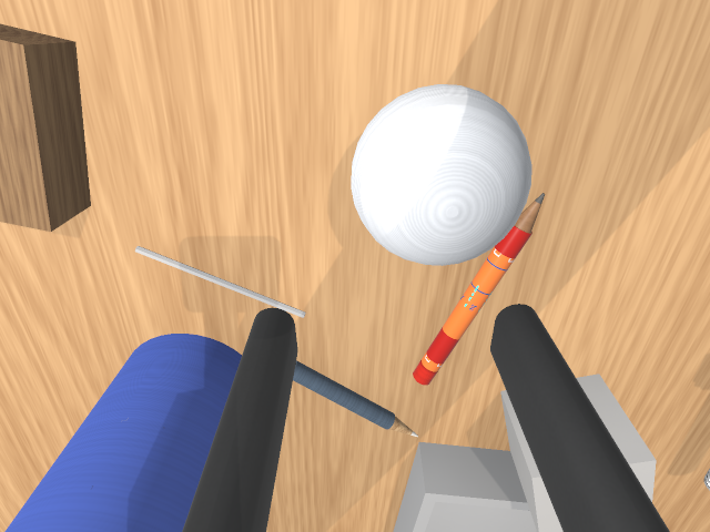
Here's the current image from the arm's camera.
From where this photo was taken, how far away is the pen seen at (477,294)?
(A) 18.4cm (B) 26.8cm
A
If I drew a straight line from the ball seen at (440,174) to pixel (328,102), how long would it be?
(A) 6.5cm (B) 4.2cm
A
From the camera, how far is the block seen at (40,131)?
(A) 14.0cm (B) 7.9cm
A
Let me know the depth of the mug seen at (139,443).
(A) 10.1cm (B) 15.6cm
B
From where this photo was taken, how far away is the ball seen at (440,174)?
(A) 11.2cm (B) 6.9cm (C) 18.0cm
A
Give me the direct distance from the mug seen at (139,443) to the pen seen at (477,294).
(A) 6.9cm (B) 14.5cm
B
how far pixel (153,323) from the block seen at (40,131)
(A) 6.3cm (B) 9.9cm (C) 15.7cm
B
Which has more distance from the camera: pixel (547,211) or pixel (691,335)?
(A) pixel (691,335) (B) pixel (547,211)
A
